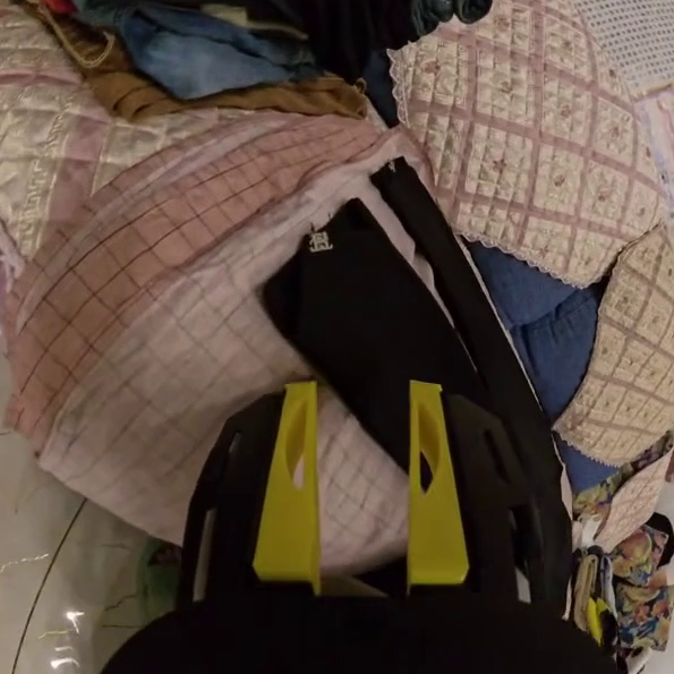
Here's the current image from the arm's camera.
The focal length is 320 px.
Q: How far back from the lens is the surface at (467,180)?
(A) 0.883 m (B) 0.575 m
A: A
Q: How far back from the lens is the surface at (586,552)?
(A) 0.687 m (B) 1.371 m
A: B
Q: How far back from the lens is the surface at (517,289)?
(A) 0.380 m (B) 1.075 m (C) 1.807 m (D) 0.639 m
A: B
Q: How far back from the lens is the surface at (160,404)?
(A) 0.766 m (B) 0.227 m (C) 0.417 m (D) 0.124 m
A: B
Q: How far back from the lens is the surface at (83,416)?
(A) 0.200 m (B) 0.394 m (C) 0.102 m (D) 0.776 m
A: A
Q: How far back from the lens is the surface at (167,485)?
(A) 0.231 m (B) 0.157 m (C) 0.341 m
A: A
